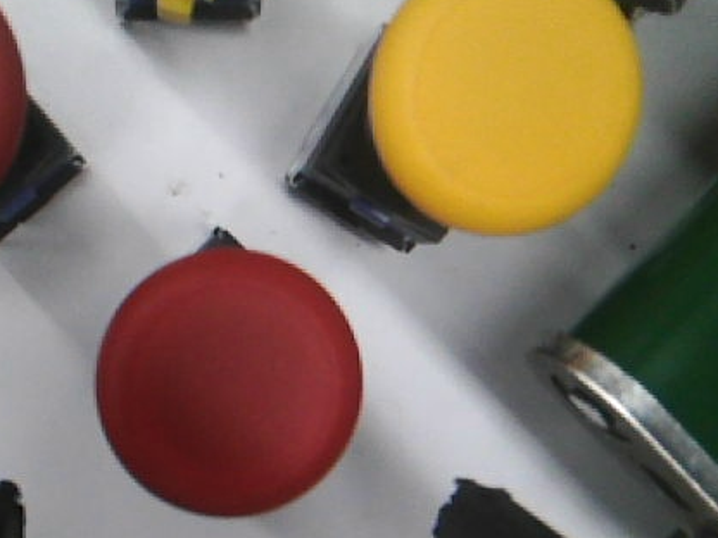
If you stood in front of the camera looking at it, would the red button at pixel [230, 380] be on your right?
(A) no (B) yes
(B) yes
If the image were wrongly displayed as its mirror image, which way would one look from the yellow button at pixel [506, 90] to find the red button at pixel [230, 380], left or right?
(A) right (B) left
(A) right
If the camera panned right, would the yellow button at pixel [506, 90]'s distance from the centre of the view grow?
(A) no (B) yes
(A) no
